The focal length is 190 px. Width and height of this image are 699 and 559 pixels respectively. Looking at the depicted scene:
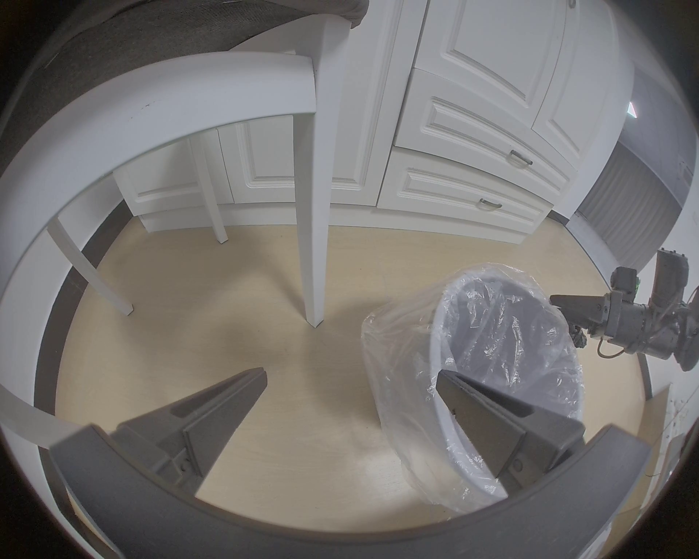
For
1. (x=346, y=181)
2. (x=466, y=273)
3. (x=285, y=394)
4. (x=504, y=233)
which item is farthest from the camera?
(x=504, y=233)

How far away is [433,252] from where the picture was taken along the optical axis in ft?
1.886

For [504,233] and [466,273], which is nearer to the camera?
[466,273]

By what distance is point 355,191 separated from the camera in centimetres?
47.9

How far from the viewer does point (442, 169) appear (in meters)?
0.432

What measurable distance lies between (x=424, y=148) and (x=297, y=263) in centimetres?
42.8

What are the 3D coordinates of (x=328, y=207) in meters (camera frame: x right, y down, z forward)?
(-0.020, -0.069, 0.172)

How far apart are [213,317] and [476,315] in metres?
0.461

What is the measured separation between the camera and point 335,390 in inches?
12.01

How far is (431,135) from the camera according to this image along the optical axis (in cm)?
35.3

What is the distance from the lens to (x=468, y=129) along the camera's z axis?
0.331 metres

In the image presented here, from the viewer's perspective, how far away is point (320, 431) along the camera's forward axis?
0.258 m

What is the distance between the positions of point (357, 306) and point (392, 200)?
12.59 inches

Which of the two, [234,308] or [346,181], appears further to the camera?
[346,181]

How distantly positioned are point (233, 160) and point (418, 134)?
0.436m

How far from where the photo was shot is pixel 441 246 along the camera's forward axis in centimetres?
59.8

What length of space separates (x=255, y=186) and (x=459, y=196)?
592 mm

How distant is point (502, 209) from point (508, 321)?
23.44 inches

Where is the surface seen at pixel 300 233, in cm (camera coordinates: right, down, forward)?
(-5.1, -4.9, 19.1)

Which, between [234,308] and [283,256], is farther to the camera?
[283,256]

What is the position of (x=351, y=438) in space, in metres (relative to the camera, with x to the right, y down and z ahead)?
(0.004, 0.264, 0.257)

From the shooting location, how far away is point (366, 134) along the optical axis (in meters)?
0.358

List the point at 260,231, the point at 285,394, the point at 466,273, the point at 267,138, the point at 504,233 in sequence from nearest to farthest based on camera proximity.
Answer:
the point at 466,273 < the point at 285,394 < the point at 267,138 < the point at 260,231 < the point at 504,233
